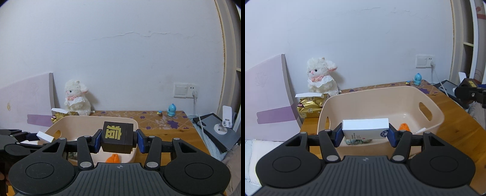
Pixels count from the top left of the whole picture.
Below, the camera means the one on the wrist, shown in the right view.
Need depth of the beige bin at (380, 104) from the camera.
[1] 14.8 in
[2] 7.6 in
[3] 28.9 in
[1]
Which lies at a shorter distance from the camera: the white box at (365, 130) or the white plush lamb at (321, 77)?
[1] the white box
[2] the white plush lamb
[1]
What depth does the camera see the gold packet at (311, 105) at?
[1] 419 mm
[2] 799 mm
[1]
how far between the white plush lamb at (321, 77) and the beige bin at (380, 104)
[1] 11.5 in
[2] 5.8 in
[1]
